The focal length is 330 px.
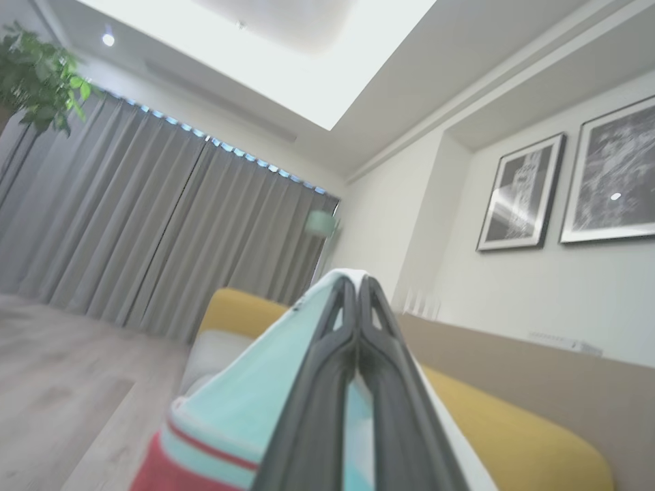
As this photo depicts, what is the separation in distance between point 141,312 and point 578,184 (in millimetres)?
3536

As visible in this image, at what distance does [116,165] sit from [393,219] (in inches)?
105.99

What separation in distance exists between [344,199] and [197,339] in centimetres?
219.6

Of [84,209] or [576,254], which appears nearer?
[576,254]

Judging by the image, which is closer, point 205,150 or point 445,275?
point 445,275

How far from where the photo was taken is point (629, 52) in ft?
4.207

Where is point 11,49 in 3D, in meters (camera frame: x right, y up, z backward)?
(-2.152, 1.340, -2.349)

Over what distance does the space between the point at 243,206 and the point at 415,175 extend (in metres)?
1.991

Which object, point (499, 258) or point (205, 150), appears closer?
point (499, 258)

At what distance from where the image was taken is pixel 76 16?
9.424 ft

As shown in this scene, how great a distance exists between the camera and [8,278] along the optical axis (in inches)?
115.38

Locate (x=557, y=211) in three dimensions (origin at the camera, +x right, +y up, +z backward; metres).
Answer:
(1.067, 0.162, -1.457)

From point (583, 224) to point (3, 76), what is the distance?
3.486 m

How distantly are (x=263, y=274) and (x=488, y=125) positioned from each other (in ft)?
8.471

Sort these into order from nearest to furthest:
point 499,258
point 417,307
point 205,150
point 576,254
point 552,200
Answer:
point 576,254, point 552,200, point 499,258, point 417,307, point 205,150

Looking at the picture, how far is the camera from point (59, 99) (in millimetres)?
2569

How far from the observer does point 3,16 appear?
7.881ft

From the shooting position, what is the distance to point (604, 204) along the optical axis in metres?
1.242

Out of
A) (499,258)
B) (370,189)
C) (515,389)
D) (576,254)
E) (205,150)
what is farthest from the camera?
(205,150)

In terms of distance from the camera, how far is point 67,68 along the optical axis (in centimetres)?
259.5

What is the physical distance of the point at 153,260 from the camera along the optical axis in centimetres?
332.0

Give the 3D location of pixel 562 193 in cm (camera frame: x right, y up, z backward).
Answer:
(109.5, 24.6, -146.4)

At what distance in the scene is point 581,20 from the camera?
4.522 ft
